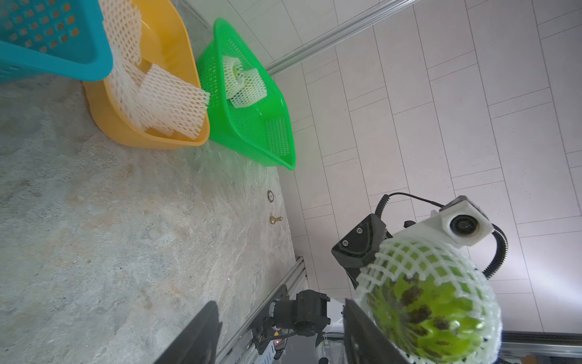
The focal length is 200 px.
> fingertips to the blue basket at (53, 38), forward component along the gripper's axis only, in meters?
0.167 meters
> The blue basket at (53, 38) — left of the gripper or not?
yes
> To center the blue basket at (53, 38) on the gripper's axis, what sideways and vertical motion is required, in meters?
left by 0.213 meters; up by 0.122 meters
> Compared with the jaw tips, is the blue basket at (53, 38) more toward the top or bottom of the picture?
top
